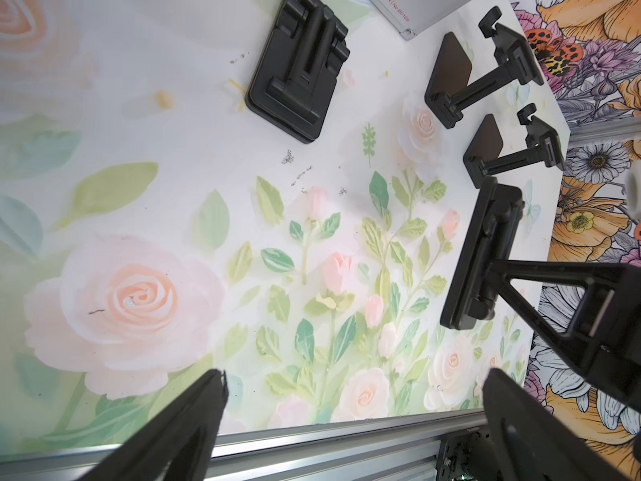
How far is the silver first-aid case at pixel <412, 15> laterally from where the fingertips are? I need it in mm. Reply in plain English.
To line the gripper up with the silver first-aid case at pixel <412, 15>, it needs to move 64 mm to the right.
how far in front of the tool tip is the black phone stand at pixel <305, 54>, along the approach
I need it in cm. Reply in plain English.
The black phone stand at pixel <305, 54> lies ahead of the gripper tips, along the gripper axis, by 21.8 cm.
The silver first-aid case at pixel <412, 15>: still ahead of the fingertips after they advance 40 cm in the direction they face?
Nope
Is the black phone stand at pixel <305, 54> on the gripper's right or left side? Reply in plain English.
In this image, the black phone stand at pixel <305, 54> sits on the gripper's left.
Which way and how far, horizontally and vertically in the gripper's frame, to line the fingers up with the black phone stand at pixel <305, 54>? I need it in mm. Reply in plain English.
To center the black phone stand at pixel <305, 54> on the tool axis, the gripper moves 46 mm to the left and 112 mm up.
